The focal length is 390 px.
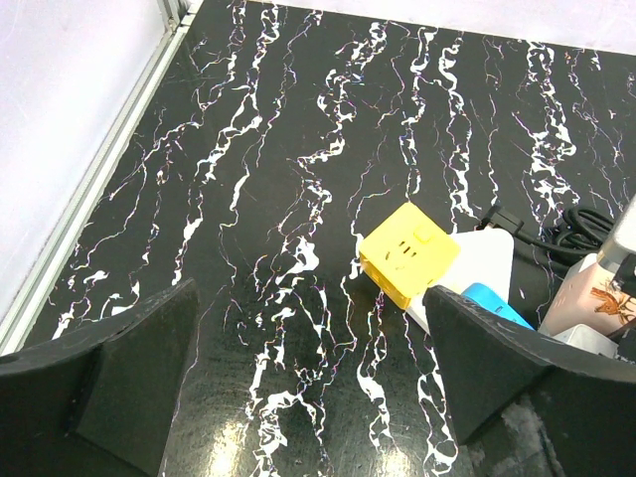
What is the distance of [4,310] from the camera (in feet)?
1.222

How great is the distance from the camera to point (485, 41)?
566 millimetres

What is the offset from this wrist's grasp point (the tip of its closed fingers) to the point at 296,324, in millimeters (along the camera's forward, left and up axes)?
(216, 20, -58)

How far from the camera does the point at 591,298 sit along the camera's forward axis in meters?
0.292

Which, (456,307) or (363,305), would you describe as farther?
(363,305)

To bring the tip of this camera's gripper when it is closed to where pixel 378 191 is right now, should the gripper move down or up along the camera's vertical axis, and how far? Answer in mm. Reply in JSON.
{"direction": "up", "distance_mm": 77}

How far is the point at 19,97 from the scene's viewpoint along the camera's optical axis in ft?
1.232

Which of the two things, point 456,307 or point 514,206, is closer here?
point 456,307

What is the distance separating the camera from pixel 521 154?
46.9cm

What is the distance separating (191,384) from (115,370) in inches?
10.92

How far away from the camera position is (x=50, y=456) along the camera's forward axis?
0.226 feet

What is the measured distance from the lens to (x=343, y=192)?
436 millimetres

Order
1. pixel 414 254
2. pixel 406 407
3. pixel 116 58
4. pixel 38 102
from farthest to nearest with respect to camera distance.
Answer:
pixel 116 58 > pixel 38 102 > pixel 406 407 > pixel 414 254

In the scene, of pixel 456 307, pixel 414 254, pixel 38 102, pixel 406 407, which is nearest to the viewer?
pixel 456 307

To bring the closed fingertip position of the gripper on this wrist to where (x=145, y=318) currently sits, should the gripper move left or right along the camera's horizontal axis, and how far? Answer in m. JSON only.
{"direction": "left", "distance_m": 0.044}

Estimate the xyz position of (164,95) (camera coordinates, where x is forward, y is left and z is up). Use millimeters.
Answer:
(495, 199, 188)

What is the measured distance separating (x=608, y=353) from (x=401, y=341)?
0.157 m

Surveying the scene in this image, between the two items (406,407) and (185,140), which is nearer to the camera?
(406,407)

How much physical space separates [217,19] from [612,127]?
1.858ft

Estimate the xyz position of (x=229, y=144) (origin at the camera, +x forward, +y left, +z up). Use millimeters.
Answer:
(462, 108, 116)

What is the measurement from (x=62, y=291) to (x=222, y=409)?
0.647 ft

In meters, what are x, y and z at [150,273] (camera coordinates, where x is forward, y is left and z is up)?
(0.384, 0.168, -0.031)

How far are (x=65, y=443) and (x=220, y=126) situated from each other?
44.8 centimetres

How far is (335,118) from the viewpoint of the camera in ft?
1.596

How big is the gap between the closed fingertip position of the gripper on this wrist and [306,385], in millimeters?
220

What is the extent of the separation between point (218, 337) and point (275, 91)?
1.056 ft

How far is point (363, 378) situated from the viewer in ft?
1.133
